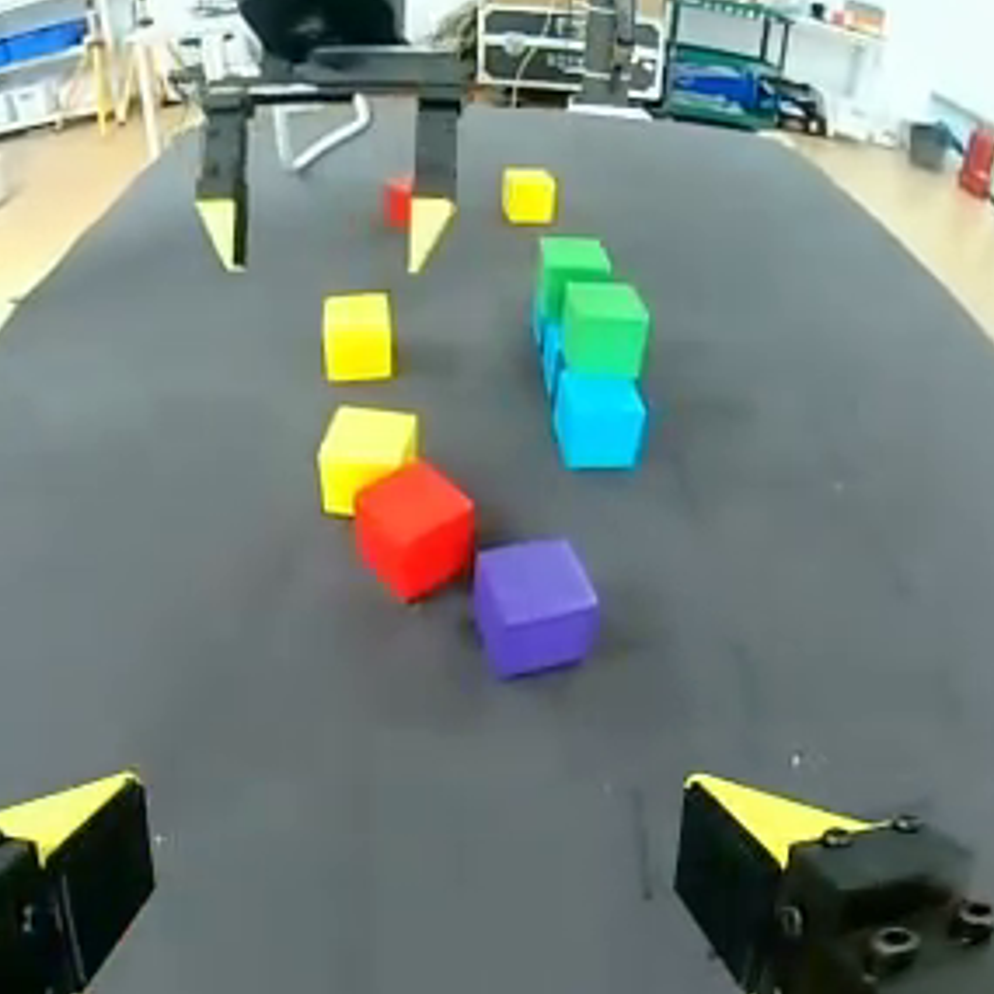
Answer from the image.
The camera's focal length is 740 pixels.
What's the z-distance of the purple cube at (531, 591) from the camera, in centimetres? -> Approximately 21.9 centimetres
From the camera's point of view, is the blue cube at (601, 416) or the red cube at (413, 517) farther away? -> The blue cube
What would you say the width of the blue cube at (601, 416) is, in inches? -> Approximately 1.4 inches
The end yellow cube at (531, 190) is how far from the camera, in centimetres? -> Approximately 47.0 centimetres
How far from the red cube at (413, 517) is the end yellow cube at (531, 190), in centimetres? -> Approximately 33.4 centimetres
